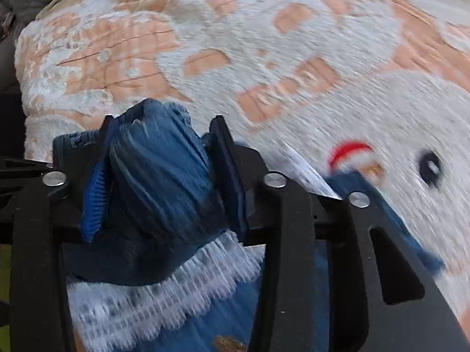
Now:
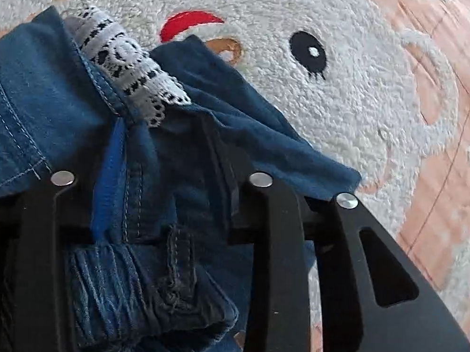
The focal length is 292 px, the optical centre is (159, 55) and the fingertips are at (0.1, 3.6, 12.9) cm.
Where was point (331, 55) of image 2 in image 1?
[445, 169]
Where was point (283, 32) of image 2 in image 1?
[413, 154]
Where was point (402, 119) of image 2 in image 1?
out of view
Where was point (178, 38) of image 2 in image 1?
[343, 168]
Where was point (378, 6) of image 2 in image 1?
out of view
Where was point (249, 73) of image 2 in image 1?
[386, 191]
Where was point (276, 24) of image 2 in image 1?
[409, 147]
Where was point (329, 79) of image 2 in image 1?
[441, 188]
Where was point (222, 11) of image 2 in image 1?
[373, 140]
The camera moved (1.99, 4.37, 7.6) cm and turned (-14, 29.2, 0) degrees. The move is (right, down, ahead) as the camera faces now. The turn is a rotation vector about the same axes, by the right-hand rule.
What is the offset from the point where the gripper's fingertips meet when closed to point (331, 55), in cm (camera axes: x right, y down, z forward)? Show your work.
In image 1: (445, 169)
Lens distortion: too large to triangulate
Estimated depth ≈ 16.5 cm
Right of the camera ≈ 11.1 cm
Down from the camera ≈ 0.0 cm
From the fingertips = (right, down, depth) − fingertips = (11.1, 0.0, 16.5) − (0.1, 3.6, 12.9) = (11.0, -3.6, 3.6) cm
Between the fingers? no
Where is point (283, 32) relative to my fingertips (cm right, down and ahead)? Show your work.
In image 1: (413, 154)
Lens distortion: too large to triangulate
Estimated depth ≈ 17.5 cm
Right of the camera ≈ 8.0 cm
Down from the camera ≈ -1.5 cm
From the fingertips = (right, down, depth) − fingertips = (8.0, -1.5, 17.5) − (0.1, 3.6, 12.9) = (7.9, -5.1, 4.6) cm
Between the fingers? no
